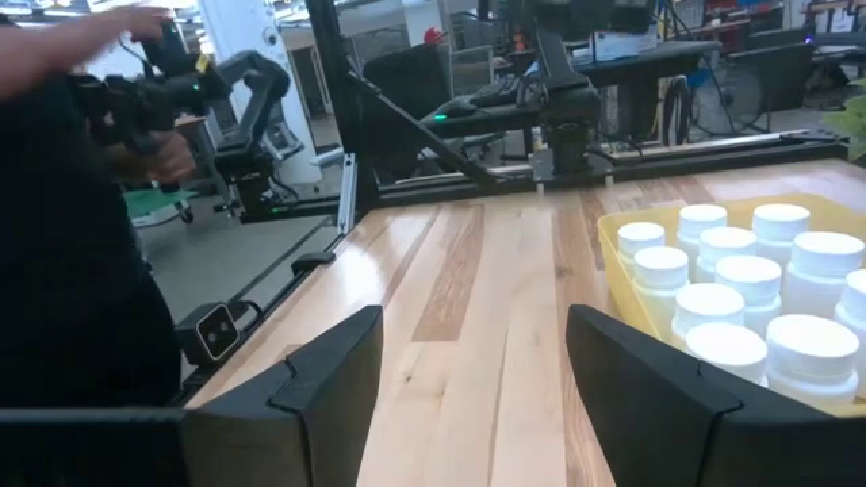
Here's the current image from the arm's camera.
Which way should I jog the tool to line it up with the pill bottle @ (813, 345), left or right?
Right, as far as I can tell.
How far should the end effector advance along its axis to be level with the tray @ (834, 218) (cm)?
Looks like 24.9cm.
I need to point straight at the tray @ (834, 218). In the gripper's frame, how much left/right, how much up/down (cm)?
Move the gripper 31.8cm right and 4.9cm down.
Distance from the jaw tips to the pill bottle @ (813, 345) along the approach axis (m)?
That'd be 0.088m.
